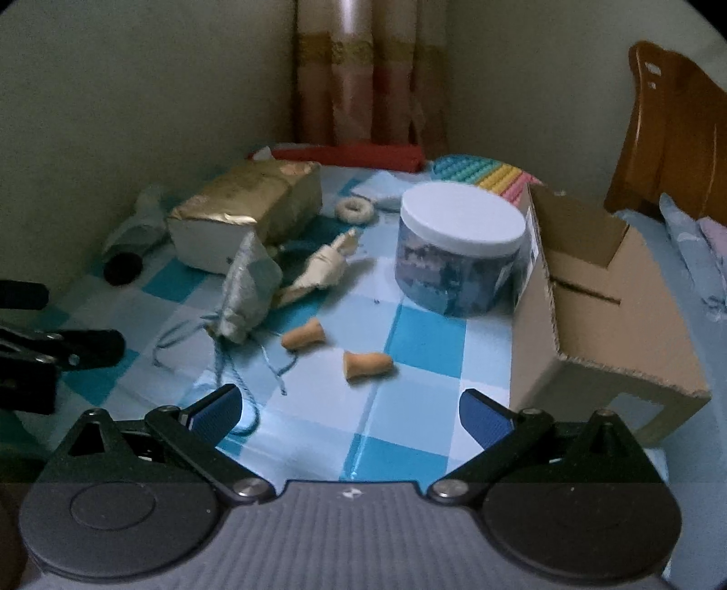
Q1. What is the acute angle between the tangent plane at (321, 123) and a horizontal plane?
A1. about 88 degrees

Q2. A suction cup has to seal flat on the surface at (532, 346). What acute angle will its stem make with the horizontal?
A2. about 1 degree

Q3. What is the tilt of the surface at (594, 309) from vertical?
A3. about 85 degrees

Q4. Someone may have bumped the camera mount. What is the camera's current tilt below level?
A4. about 42 degrees

